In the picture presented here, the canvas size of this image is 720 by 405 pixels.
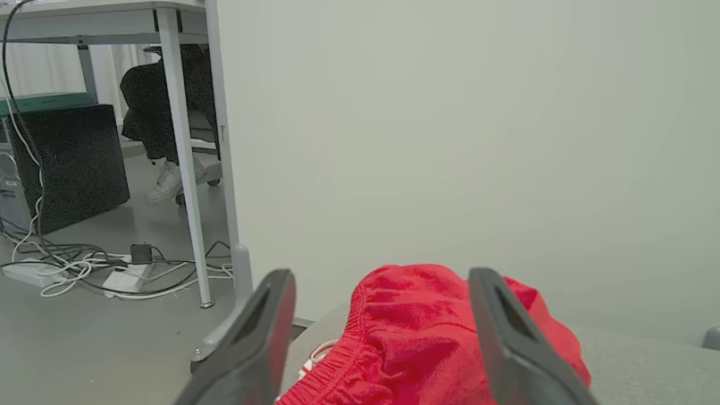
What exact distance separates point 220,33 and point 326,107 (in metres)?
0.25

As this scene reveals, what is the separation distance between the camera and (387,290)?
1.031 ft

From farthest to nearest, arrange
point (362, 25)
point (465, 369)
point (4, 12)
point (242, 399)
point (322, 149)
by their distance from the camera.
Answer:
point (4, 12) → point (322, 149) → point (362, 25) → point (465, 369) → point (242, 399)

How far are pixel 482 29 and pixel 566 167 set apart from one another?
0.26 m

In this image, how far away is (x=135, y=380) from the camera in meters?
0.96

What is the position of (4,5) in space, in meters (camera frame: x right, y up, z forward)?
(-0.936, 0.517, 1.228)

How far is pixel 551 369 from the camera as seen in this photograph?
0.221 ft

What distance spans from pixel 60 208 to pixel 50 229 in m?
0.09

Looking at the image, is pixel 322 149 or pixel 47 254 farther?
pixel 47 254

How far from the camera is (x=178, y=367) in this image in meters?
1.00

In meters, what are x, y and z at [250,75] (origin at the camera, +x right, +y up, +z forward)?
(-0.209, 0.242, 0.884)

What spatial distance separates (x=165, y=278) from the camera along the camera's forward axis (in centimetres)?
145.1

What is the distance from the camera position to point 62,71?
80.36 inches

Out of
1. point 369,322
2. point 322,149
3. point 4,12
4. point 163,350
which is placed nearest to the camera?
point 369,322

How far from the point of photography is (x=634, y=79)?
0.63 metres

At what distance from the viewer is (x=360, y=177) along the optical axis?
84.8 cm

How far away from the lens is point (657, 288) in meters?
0.68

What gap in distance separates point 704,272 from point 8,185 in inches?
80.96

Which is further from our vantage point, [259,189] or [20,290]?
[20,290]

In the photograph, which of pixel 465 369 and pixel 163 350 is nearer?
pixel 465 369

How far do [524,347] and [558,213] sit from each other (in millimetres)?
716

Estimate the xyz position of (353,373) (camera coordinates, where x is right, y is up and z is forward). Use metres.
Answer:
(-0.004, -0.097, 0.240)

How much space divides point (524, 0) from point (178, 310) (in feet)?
3.75
